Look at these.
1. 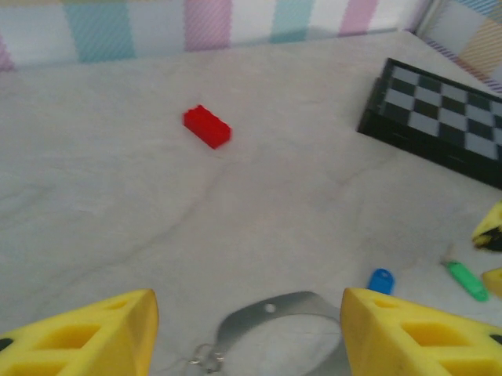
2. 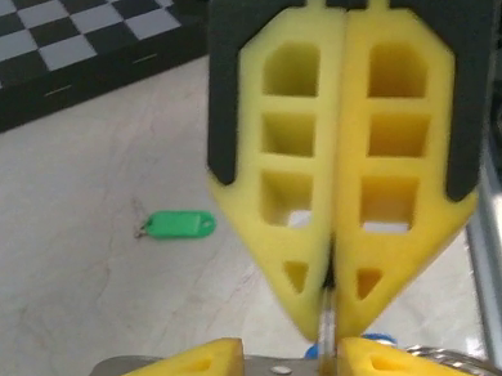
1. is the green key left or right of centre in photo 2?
Left.
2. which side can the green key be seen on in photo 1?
Right.
